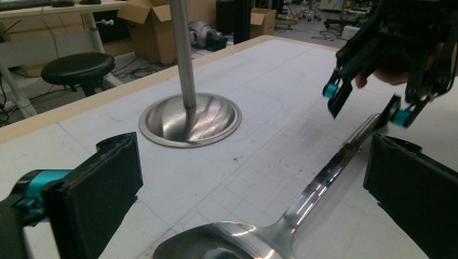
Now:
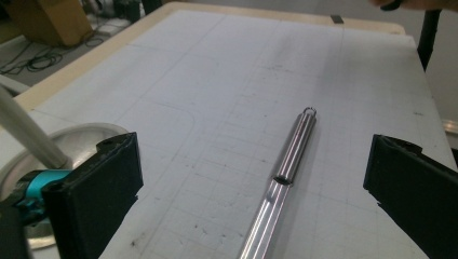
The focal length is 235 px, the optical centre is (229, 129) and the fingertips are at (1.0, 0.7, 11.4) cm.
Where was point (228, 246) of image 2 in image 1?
[303, 176]
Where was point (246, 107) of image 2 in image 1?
[325, 105]
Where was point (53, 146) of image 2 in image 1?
[194, 92]
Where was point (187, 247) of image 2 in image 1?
[273, 170]
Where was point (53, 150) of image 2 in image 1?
[193, 95]
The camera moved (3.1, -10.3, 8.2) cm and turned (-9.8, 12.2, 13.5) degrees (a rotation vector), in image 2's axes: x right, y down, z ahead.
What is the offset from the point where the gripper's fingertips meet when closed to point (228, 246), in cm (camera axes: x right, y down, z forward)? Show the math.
Match in image 1: (303, 176)
Lens distortion: small
Corrected for the turn = (303, 176) rotated by (9.8, -12.2, -13.5) degrees = (254, 123)
Parallax in y = 123 - 246 = -123 px
Pixels from centre = 123 - 129 = -6 px
Depth = (focal length * move down - pixels from centre * move ahead) / parallax = (235 * (-10.3) - (-6) * 8.2) / (-123) = (-2420.5 - (-49.2)) / (-123) = -2371.3 / (-123) = 19.3 cm
Right of the camera = (x - centre x) * depth / focal length = (228 - 229) * 19.3 / 235 = -0.1 cm
Down from the camera = (y - centre y) * depth / focal length = (246 - 129) * 19.3 / 235 = 9.6 cm
Offset = (right, down, depth) - fingertips = (-0.1, 9.6, 19.3) - (1.0, 0.7, 11.4) = (-1.1, 8.9, 7.9) cm
Is that point where the fingertips would close? no
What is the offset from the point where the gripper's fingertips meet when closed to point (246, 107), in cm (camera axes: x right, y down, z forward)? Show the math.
Match in image 1: (325, 105)
Lens distortion: small
Corrected for the turn = (325, 105) rotated by (9.8, -12.2, -13.5) degrees = (261, 50)
Parallax in y = 50 - 107 = -57 px
Pixels from centre = 50 - 129 = -79 px
Depth = (focal length * move down - pixels from centre * move ahead) / parallax = (235 * (-10.3) - (-79) * 8.2) / (-57) = (-2420.5 - (-647.8)) / (-57) = -1772.7 / (-57) = 31.1 cm
Right of the camera = (x - centre x) * depth / focal length = (246 - 229) * 31.1 / 235 = 2.2 cm
Down from the camera = (y - centre y) * depth / focal length = (107 - 129) * 31.1 / 235 = -2.9 cm
Offset = (right, down, depth) - fingertips = (2.2, -2.9, 31.1) - (1.0, 0.7, 11.4) = (1.2, -3.6, 19.7) cm
Is that point where the fingertips would close? no
